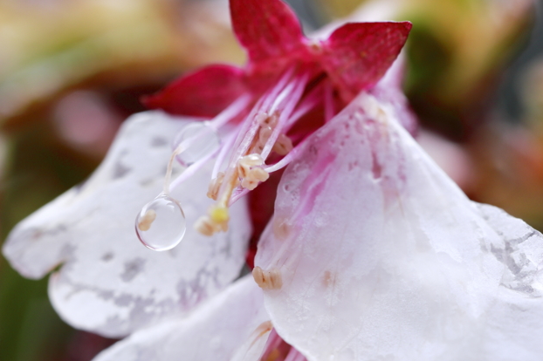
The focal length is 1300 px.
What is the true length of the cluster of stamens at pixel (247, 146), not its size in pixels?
11 millimeters

